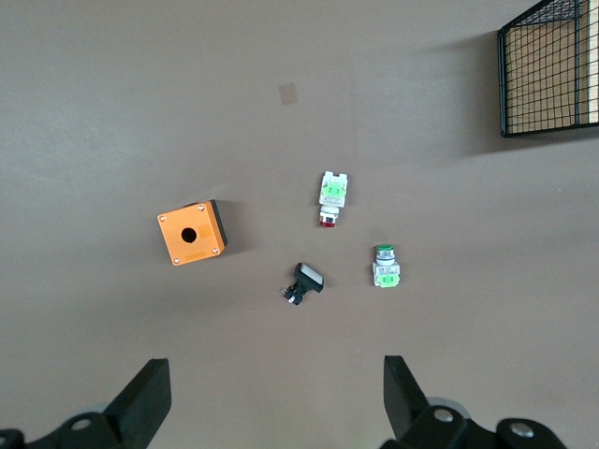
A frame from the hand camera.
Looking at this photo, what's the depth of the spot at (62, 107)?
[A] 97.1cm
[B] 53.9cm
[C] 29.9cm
B
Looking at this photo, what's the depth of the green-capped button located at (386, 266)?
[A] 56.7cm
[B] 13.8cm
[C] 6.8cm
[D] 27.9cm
A
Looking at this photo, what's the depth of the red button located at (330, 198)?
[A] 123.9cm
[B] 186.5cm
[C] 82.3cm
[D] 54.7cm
D
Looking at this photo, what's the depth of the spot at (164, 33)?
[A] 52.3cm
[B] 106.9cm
A
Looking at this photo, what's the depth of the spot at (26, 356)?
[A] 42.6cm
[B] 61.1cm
B
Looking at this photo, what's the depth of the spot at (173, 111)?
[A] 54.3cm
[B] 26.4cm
A
